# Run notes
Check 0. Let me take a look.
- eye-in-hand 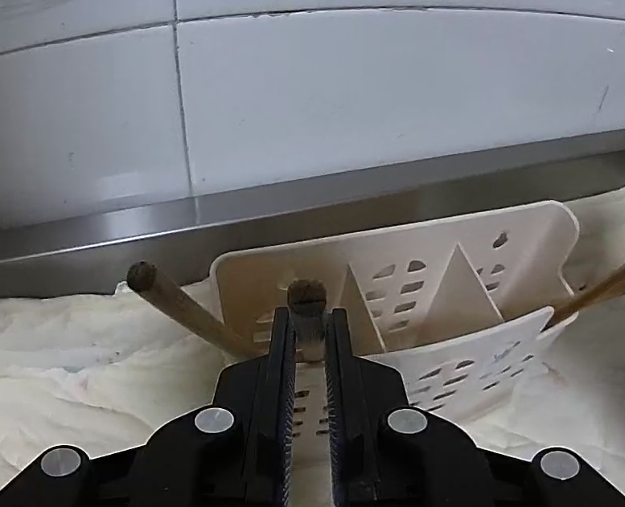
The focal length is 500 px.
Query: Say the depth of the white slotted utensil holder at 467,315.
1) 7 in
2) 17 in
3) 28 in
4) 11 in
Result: 4) 11 in
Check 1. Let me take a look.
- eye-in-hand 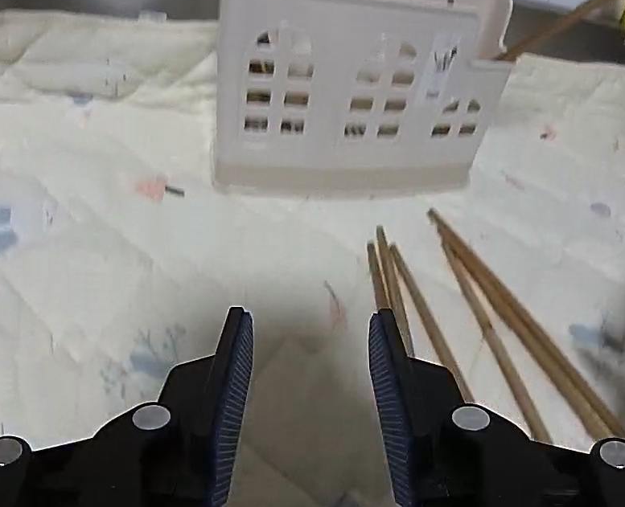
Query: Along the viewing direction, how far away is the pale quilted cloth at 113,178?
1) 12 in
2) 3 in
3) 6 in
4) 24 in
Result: 1) 12 in
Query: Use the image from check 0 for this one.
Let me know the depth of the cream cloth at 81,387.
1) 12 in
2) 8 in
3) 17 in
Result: 1) 12 in
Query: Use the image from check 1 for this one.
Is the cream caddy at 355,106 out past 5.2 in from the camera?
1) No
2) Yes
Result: 2) Yes
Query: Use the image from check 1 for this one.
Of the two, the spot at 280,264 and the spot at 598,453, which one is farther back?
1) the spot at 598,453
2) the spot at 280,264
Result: 2) the spot at 280,264
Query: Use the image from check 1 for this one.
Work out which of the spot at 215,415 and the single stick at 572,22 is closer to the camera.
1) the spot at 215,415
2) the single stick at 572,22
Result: 1) the spot at 215,415
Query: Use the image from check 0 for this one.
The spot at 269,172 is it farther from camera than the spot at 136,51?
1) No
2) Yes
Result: 2) Yes
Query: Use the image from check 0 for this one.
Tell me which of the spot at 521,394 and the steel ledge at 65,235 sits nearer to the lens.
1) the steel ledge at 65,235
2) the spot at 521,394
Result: 1) the steel ledge at 65,235
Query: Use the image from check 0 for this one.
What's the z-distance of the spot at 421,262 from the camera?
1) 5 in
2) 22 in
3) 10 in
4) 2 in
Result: 3) 10 in
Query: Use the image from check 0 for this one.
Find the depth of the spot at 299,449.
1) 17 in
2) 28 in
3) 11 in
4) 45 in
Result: 3) 11 in
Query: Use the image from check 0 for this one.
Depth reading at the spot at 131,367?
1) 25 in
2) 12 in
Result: 2) 12 in
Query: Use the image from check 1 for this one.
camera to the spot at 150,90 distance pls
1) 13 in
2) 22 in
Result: 1) 13 in
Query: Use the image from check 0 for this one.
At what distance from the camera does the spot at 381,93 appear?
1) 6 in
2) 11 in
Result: 2) 11 in
